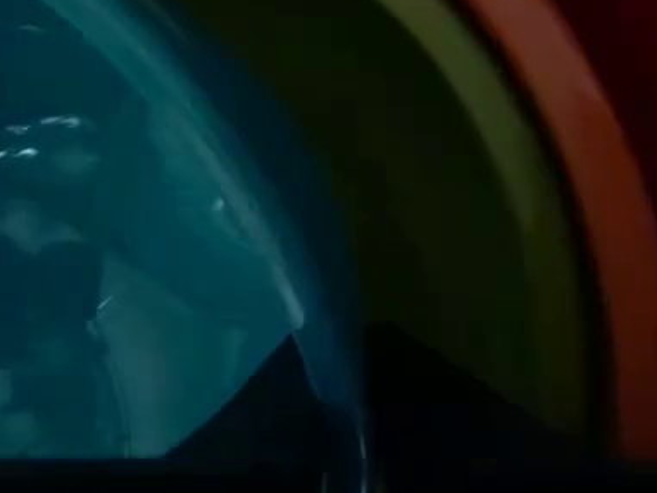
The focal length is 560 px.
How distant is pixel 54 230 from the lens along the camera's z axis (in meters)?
0.139

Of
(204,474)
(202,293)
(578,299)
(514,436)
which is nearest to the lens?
(204,474)

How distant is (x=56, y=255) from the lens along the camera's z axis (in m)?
0.141

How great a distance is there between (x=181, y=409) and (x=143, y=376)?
1.3 cm

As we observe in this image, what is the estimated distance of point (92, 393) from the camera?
14.7cm

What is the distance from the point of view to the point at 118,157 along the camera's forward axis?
13.0 centimetres

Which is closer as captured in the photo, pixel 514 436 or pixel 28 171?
pixel 514 436

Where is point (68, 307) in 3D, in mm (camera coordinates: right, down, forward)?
(-69, 16, 144)

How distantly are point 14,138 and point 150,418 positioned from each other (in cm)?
7.8

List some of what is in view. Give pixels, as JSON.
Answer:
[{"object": "orange bowl", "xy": [628, 214]}, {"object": "yellow-green bowl", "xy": [444, 159]}]

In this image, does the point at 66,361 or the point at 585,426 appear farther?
the point at 66,361

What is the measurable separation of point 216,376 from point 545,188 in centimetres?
8.7

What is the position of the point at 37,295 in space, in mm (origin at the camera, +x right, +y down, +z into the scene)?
(-76, 13, 143)

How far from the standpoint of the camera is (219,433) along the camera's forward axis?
62 millimetres

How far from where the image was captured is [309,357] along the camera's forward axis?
81mm

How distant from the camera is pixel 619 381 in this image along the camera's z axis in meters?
0.086

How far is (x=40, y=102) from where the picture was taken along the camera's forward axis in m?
0.126

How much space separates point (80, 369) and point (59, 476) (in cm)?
12.4
